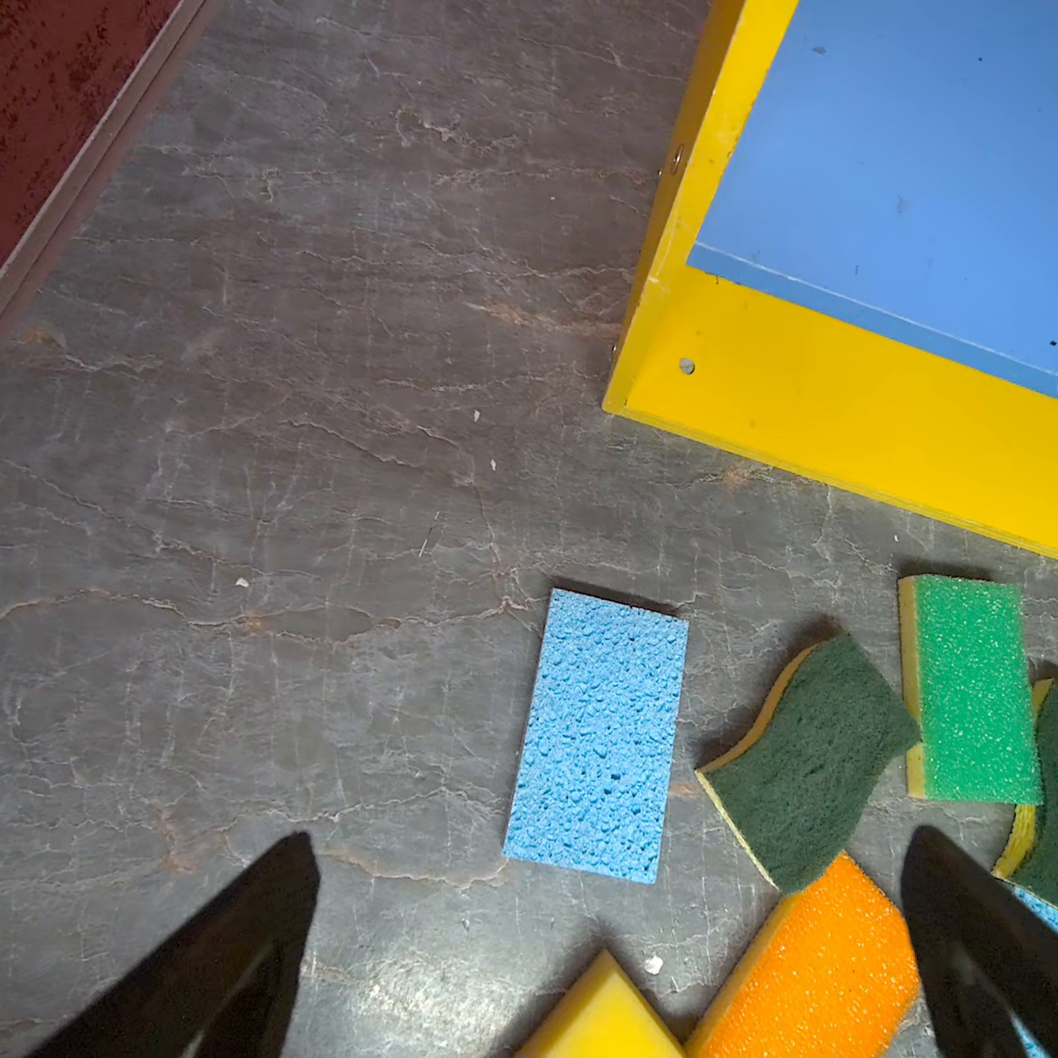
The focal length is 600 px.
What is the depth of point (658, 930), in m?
0.29
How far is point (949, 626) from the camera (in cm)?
33.8
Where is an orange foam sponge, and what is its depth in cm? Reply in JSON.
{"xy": [823, 986], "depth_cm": 28.3}
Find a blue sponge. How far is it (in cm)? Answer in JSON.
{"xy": [589, 806], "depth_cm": 29.0}
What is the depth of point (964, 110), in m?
0.26
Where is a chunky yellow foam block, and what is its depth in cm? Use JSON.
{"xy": [600, 1023], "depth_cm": 25.6}
